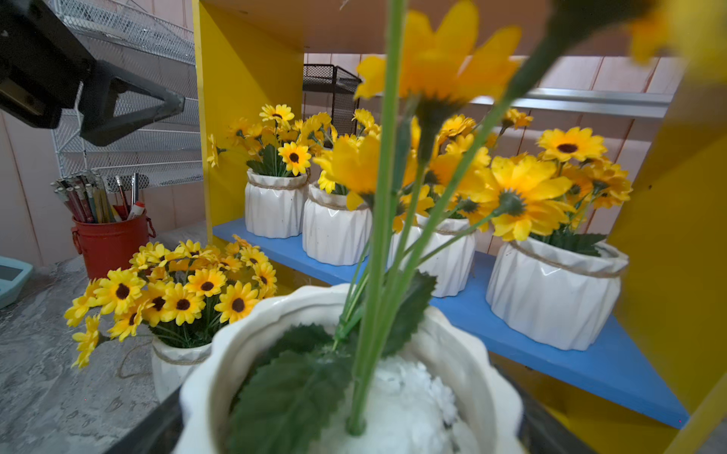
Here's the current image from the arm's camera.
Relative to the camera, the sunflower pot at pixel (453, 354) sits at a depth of 3.2 inches.
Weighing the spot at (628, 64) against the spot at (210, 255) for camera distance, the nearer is the spot at (210, 255).
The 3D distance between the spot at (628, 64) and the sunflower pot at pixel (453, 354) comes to 22.8 inches.
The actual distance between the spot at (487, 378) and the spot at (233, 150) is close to 15.2 inches.
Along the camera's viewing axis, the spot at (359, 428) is 2.9 inches out.
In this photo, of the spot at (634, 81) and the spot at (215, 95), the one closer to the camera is the spot at (215, 95).
